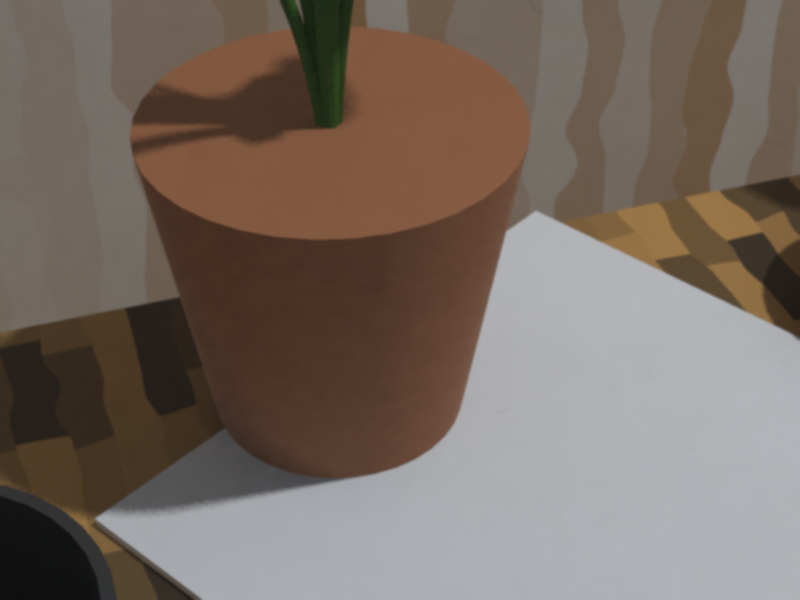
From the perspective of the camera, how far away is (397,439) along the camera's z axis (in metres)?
0.470

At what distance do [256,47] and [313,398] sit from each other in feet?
0.362

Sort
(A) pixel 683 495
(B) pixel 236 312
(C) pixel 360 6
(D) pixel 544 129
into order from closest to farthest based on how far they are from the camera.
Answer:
(B) pixel 236 312, (A) pixel 683 495, (C) pixel 360 6, (D) pixel 544 129

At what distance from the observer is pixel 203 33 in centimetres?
66.4

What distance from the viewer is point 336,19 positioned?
41.9 cm

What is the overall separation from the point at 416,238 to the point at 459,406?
0.100 metres

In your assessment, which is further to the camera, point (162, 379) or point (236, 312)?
point (162, 379)

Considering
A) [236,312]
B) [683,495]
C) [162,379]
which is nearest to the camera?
[236,312]

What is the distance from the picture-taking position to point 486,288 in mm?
456

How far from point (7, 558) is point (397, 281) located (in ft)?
0.420

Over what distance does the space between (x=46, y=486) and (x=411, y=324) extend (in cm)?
12.9

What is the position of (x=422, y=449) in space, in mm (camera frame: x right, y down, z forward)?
(7, 46, 483)

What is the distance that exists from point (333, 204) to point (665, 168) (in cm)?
40.8

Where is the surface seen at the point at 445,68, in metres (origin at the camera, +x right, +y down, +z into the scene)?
(0.014, -0.069, 0.469)

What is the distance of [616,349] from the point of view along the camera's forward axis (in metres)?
0.524

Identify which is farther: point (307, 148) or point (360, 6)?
point (360, 6)

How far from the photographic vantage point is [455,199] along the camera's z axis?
41.5 centimetres

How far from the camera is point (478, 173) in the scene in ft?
1.393

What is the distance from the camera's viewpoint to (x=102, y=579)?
313 mm

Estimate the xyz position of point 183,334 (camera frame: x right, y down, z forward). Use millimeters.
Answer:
(-73, 12, 535)

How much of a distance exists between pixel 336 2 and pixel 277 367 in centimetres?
10.2

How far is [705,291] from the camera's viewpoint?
55.3cm
